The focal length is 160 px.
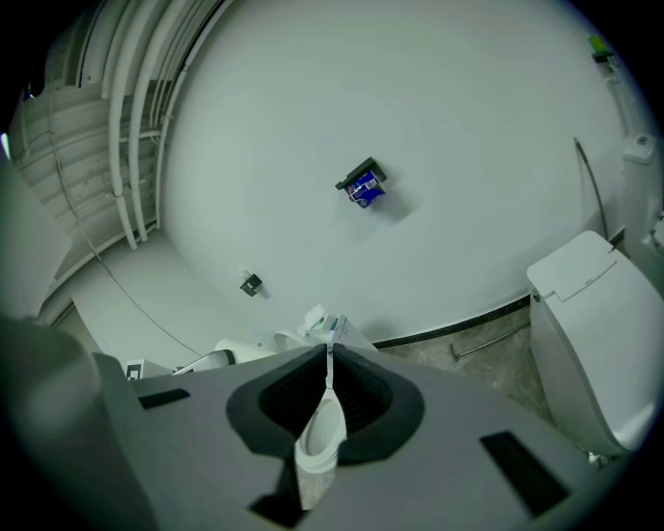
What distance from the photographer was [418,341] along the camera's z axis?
933 mm

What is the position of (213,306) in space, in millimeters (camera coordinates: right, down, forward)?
(-1538, 526, 1716)

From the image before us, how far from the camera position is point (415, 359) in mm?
849

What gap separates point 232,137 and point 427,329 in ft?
5.472

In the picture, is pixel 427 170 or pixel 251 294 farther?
pixel 251 294

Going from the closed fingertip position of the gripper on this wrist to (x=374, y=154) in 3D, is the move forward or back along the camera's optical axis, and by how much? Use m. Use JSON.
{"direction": "forward", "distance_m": 0.415}

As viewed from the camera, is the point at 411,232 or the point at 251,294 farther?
the point at 251,294

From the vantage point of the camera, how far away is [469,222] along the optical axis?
512mm

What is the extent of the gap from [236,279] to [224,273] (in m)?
0.171

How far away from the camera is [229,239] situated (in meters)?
1.088

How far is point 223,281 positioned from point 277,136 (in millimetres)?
1525

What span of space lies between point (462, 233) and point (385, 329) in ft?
2.554

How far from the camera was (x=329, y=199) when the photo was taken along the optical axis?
0.688m

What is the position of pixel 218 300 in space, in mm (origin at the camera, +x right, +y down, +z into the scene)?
(-1500, 453, 1785)

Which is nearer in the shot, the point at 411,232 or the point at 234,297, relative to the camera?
the point at 411,232

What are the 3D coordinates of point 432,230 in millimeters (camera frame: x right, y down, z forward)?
(431, -152, 597)

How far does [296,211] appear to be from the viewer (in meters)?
0.776

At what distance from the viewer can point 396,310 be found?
0.901m

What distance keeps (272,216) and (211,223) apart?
27.41 inches

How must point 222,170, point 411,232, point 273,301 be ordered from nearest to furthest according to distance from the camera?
point 411,232
point 222,170
point 273,301

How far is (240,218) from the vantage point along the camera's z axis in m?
0.936

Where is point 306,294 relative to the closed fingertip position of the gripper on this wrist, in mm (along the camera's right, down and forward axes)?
(-173, 148, 993)

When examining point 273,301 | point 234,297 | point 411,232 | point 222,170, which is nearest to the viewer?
point 411,232

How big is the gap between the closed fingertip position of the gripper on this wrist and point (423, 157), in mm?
676

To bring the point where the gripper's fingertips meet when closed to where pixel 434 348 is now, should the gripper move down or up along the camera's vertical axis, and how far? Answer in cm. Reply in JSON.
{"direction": "down", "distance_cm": 47.2}

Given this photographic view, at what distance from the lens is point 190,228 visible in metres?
1.247

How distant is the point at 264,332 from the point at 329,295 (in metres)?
1.329
